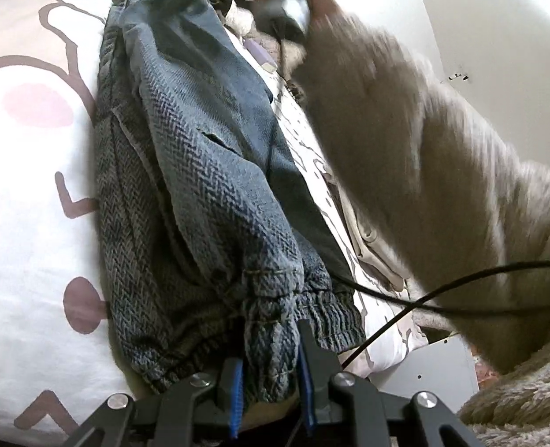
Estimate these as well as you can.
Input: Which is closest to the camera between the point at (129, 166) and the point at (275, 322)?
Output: point at (275, 322)
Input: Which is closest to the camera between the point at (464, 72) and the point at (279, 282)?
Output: point at (279, 282)
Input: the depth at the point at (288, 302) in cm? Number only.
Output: 9.3
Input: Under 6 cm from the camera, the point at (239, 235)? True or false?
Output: false
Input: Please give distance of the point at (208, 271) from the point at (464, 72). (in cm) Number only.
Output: 183.1
